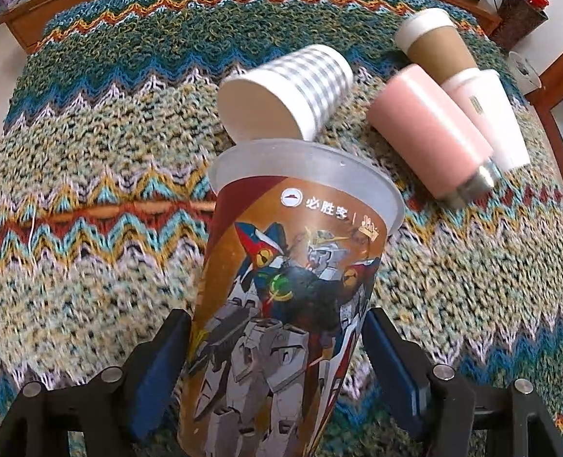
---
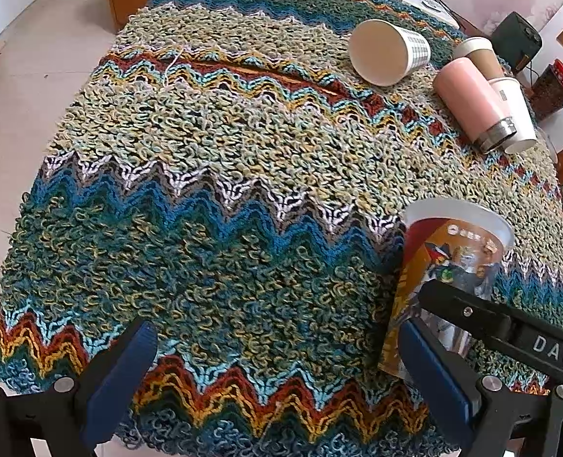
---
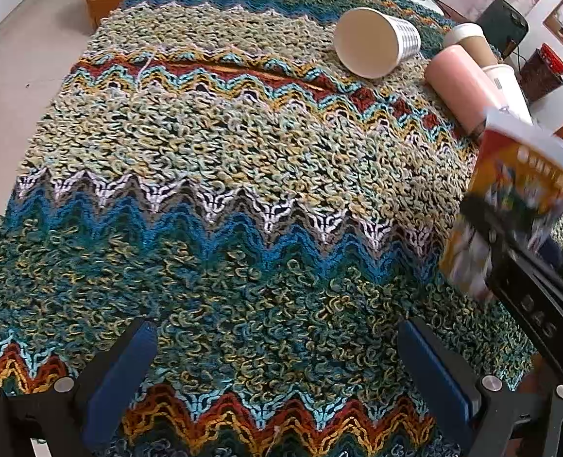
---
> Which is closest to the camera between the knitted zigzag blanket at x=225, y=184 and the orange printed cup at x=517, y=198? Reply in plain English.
The orange printed cup is nearer.
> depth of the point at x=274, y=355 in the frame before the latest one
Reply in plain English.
Close to 18.7 cm.
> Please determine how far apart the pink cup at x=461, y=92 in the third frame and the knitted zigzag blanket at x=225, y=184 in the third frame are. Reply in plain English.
Around 25.7 cm, point to point.
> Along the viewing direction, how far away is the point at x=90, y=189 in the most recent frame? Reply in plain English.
The point at x=90, y=189 in the most recent frame sits about 18.5 cm away.
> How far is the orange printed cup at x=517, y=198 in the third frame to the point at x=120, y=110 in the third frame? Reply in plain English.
Around 28.5 cm, point to point.
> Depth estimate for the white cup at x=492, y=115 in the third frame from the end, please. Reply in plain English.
About 19.1 cm from the camera.
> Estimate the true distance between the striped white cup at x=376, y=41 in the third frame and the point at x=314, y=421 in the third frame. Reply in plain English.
About 31.0 cm.
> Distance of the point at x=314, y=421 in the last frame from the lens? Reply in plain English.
Roughly 16.5 cm.
